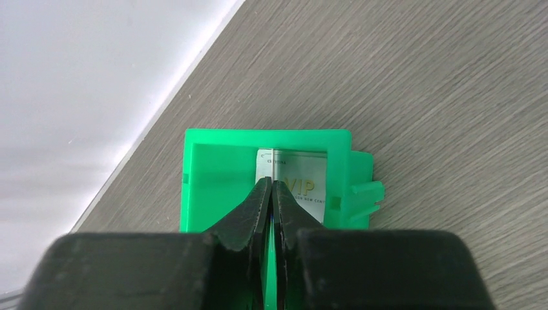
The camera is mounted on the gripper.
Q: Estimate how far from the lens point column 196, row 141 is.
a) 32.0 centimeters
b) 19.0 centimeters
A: b) 19.0 centimeters
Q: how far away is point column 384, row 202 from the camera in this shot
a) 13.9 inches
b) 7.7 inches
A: b) 7.7 inches
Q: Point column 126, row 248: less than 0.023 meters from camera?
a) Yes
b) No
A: b) No
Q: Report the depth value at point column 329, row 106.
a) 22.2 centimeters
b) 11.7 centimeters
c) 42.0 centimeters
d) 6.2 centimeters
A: a) 22.2 centimeters
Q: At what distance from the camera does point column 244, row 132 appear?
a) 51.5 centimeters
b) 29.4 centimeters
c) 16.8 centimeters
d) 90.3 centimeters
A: c) 16.8 centimeters
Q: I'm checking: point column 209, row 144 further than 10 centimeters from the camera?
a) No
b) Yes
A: b) Yes
